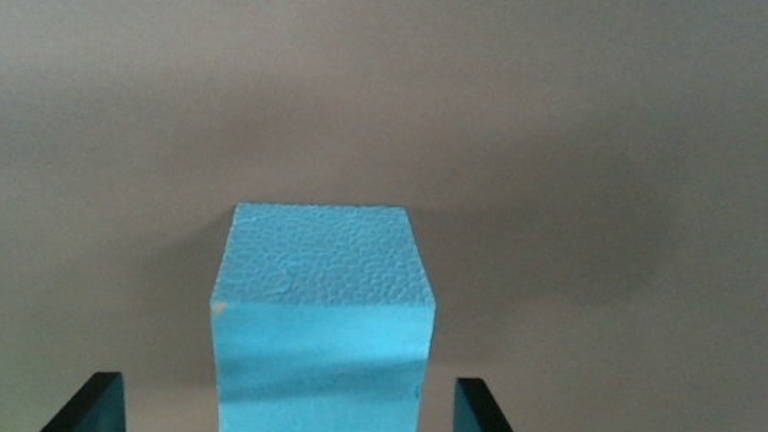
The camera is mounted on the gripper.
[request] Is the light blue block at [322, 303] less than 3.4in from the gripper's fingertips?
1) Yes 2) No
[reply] 1)
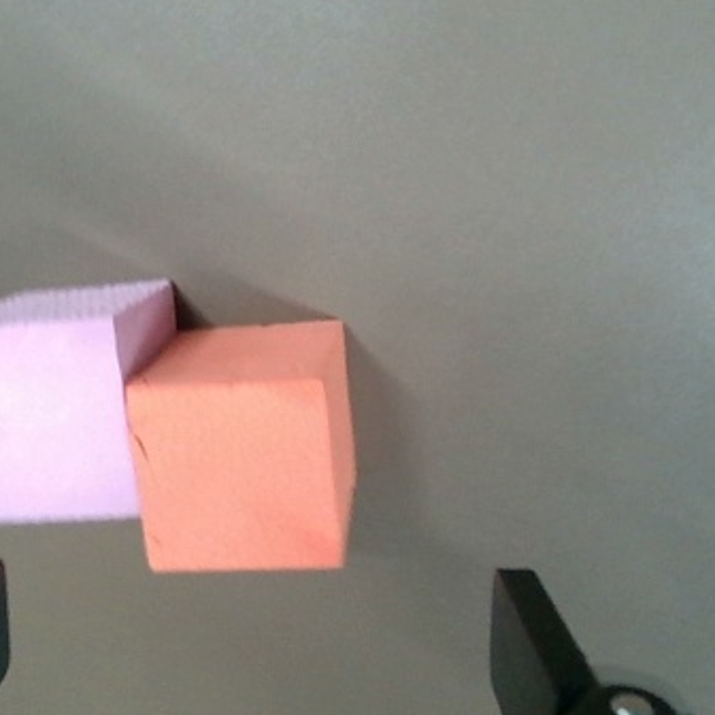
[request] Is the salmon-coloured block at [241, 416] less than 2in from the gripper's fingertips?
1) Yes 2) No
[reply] 2)
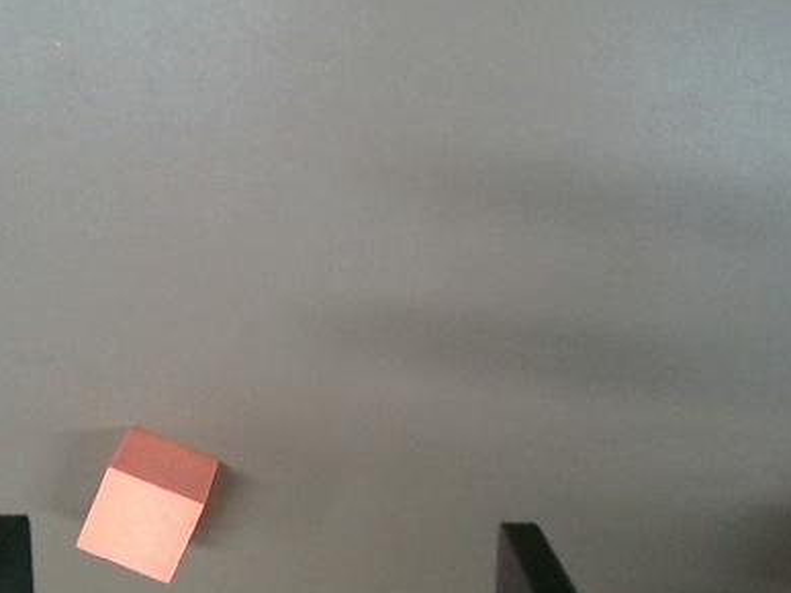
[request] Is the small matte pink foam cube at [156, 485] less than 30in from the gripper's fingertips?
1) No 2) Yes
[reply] 2)
